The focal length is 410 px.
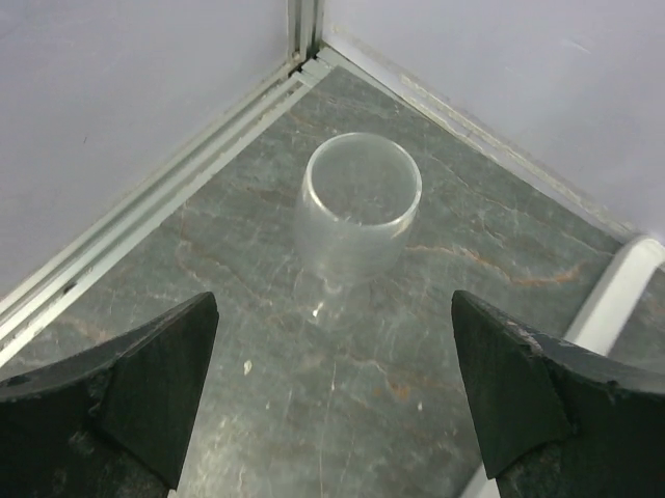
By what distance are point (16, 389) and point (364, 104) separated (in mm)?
441

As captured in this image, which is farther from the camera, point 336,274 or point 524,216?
point 524,216

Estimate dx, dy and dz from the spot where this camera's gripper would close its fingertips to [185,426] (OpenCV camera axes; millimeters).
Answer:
(-43, 33, -31)

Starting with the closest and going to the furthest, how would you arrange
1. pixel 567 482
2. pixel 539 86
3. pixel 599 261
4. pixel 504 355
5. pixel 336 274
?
pixel 567 482
pixel 504 355
pixel 336 274
pixel 539 86
pixel 599 261

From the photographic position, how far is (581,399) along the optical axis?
0.07 m

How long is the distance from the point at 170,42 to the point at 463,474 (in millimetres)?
440

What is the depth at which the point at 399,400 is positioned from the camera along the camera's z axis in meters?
0.33

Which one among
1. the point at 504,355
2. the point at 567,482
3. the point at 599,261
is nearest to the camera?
the point at 567,482

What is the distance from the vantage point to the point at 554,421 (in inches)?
3.07

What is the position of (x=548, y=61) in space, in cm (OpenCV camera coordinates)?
(18.4, -16.4, 35.3)

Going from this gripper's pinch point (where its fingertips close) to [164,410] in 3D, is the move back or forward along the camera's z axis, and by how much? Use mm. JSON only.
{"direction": "back", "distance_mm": 45}

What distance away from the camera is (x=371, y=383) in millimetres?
332

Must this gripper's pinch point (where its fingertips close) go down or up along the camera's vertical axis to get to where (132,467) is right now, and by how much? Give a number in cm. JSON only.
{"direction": "down", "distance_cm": 2.9}

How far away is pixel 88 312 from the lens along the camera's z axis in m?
0.33

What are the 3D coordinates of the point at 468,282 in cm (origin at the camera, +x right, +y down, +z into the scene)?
(12.1, 3.2, 37.9)

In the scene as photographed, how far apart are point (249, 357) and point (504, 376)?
26.2 centimetres

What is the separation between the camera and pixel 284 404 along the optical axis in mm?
318

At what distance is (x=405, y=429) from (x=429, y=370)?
51 mm

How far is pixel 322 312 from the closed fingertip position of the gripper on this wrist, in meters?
0.21

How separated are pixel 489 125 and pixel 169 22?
0.33 metres

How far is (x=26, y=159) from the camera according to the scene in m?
0.31

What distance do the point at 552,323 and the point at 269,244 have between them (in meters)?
0.27

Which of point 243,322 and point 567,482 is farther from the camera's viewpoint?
point 243,322

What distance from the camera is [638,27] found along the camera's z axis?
297 millimetres

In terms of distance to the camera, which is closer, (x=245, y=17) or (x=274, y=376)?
(x=274, y=376)

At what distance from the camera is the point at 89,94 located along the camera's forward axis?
32.5 centimetres

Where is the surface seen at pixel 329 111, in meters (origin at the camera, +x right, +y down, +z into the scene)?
(-0.010, -0.152, 0.449)
